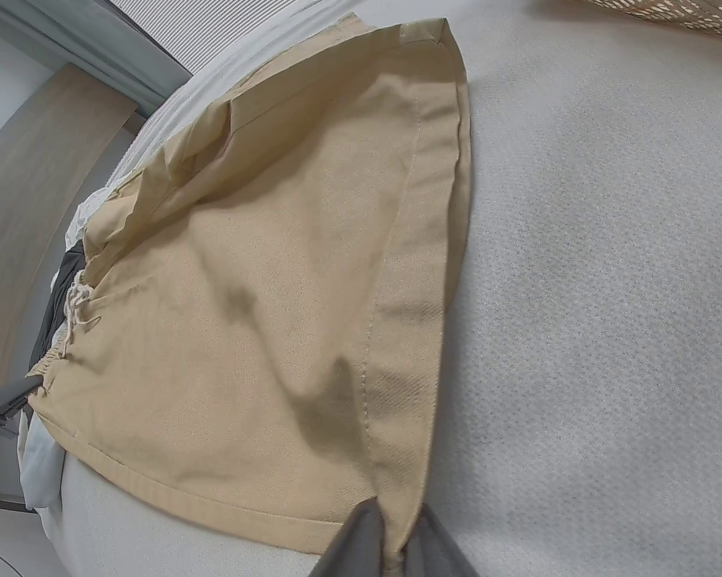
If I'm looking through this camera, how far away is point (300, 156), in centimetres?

About 16 centimetres

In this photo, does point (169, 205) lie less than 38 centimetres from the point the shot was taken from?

Yes

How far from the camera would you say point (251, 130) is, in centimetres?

About 16 centimetres

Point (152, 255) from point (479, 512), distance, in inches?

About 11 inches

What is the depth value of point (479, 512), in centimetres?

About 6 centimetres

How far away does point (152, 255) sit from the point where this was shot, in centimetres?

About 22 centimetres

